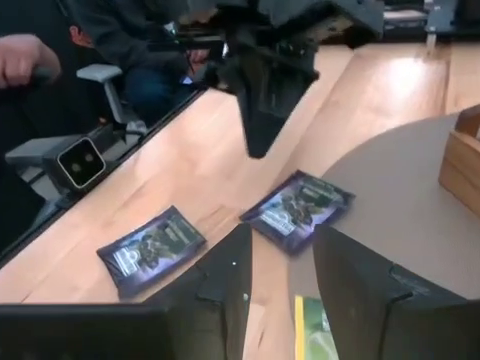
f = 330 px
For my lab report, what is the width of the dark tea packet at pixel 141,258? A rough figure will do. about 7 centimeters
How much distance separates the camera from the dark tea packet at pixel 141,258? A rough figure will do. about 26 centimeters
